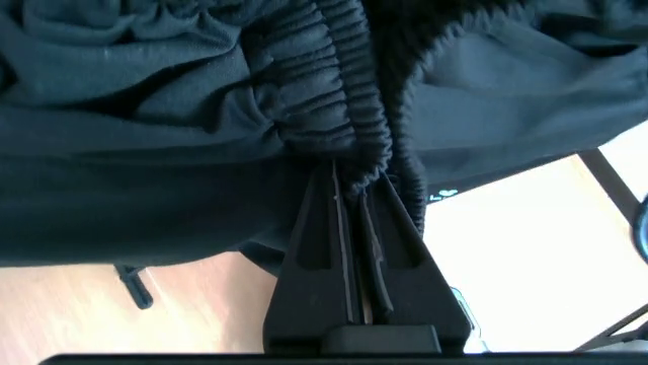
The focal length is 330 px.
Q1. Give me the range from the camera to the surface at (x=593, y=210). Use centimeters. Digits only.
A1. 132.9

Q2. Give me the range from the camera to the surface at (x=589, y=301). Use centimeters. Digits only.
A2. 124.1

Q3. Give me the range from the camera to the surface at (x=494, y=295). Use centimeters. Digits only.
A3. 121.4

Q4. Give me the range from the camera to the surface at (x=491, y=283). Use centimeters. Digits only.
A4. 122.4

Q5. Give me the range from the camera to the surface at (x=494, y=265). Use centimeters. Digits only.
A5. 124.0

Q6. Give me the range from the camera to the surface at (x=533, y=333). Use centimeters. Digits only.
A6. 119.6

